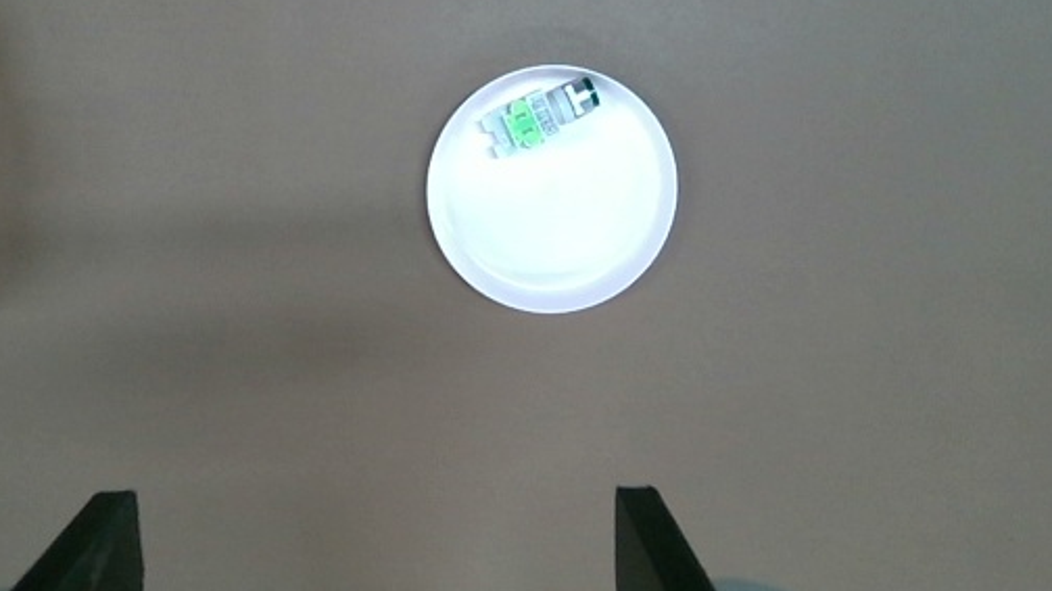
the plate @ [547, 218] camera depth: 61.3 cm
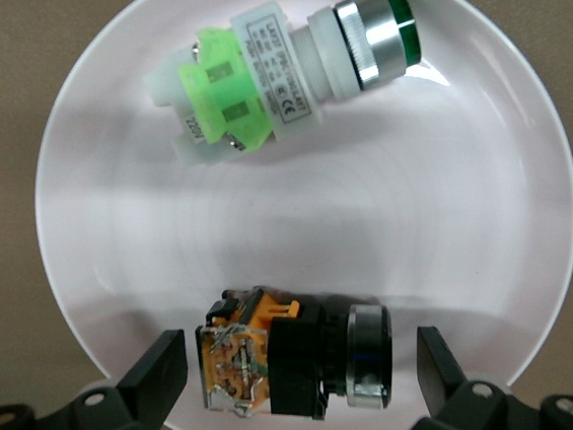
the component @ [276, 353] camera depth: 13.2 cm
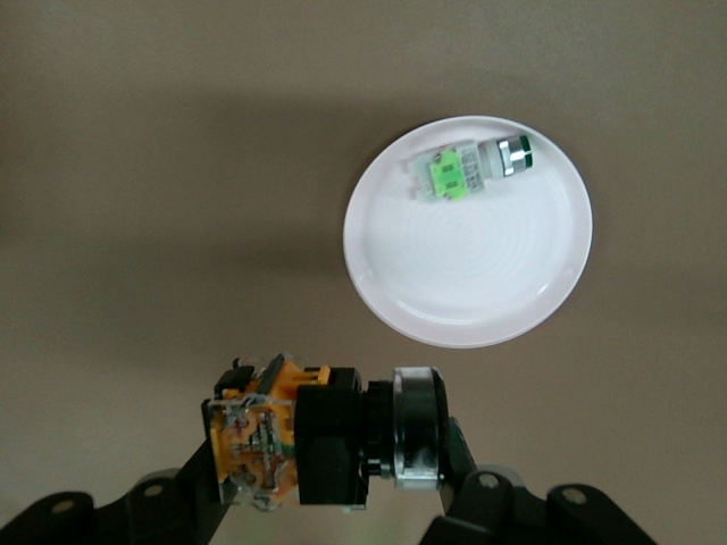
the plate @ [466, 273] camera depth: 35.9 cm
